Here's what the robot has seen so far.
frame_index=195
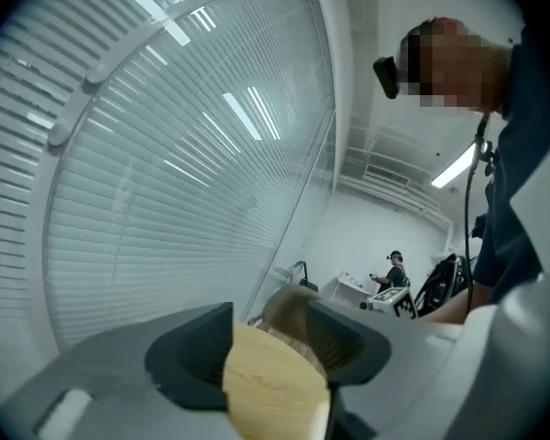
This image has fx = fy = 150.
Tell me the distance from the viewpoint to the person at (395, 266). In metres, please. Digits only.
2.15

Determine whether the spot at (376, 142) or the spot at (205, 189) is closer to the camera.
spot at (205, 189)

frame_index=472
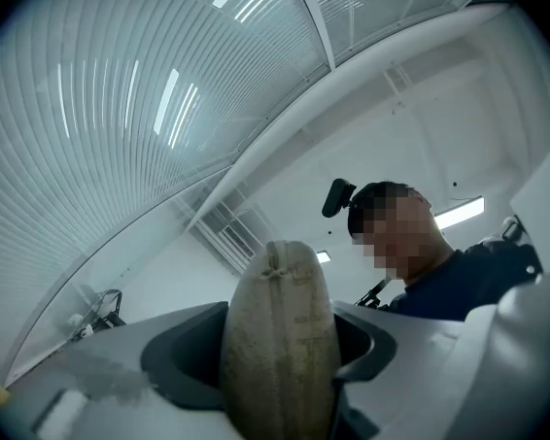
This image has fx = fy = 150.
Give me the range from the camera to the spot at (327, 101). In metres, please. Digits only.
1.41

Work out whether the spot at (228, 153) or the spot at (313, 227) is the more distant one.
spot at (313, 227)

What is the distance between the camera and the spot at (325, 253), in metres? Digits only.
2.15

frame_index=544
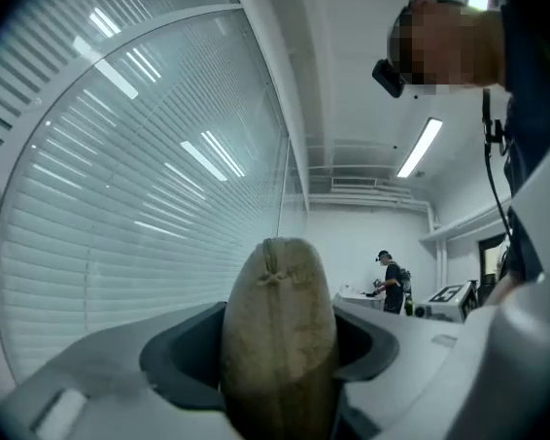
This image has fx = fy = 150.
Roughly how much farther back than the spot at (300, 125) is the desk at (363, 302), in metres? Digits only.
0.51

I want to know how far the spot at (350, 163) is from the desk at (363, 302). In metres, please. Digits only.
3.04

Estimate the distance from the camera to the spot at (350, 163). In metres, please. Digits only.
3.01

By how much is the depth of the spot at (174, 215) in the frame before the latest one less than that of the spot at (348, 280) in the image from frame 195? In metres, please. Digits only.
1.67

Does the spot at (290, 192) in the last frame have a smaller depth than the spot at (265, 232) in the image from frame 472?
yes

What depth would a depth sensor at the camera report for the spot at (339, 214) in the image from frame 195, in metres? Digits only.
3.32

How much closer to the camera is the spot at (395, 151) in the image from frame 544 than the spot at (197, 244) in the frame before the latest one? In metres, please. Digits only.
0.85

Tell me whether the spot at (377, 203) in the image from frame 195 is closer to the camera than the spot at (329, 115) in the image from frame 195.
no

